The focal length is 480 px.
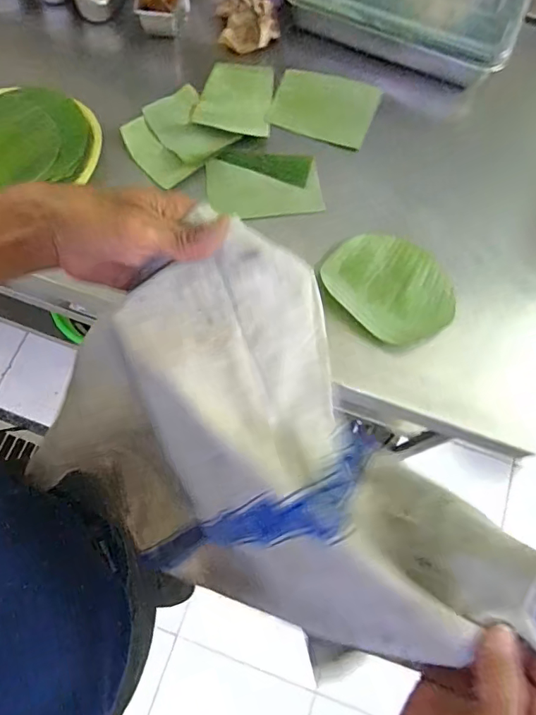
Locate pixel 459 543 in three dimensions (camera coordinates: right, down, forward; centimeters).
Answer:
(11.5, 11.4, 29.7)

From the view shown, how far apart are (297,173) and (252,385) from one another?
588 millimetres

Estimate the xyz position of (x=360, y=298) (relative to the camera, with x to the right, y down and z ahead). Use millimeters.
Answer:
(132, -84, 724)

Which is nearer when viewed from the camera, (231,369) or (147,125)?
(231,369)

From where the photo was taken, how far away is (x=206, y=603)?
135.4 centimetres

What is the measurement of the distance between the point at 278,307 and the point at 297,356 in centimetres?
3.3

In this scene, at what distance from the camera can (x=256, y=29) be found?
0.894m

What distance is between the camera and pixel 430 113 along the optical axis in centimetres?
90.5

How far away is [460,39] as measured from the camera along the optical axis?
856 millimetres

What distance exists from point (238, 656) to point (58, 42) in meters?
1.539

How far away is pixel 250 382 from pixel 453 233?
0.639 metres

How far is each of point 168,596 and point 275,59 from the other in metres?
1.340

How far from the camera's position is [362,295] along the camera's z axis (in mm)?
726

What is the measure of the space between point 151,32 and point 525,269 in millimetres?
770

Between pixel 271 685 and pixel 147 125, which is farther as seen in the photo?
pixel 271 685

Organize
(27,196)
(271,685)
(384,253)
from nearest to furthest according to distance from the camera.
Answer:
(27,196) → (384,253) → (271,685)

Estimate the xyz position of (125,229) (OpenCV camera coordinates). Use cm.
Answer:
(-8.1, -7.1, 26.5)

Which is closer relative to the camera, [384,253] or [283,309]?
[283,309]

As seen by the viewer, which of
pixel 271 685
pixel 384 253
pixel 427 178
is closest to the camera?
pixel 384 253

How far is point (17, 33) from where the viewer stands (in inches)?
35.32

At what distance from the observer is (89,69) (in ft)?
3.091

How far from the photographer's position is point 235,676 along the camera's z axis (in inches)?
51.30

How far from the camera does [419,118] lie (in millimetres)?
901
